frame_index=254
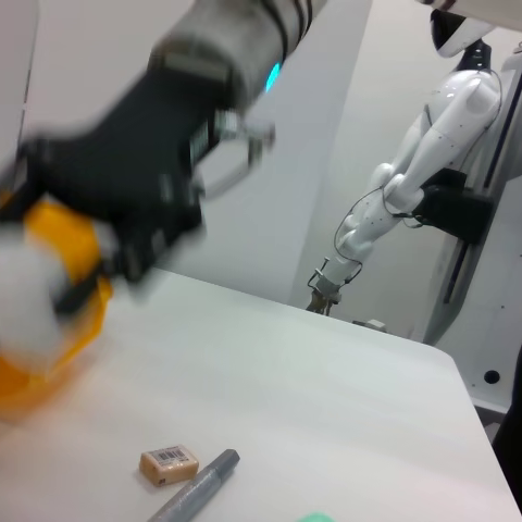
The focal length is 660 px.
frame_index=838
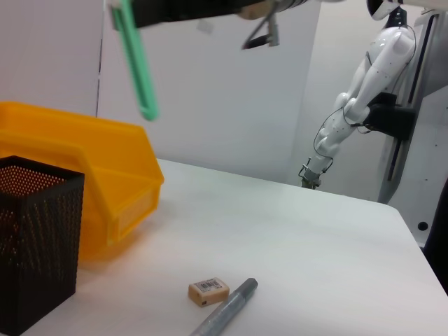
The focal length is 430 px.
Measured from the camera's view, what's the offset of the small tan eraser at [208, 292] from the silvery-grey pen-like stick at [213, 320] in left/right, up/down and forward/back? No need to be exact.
left: 5 millimeters, up: 11 millimeters, forward: 39 millimeters
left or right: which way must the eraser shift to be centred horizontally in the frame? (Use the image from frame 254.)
right
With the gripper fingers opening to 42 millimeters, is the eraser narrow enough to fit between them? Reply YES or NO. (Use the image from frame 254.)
YES
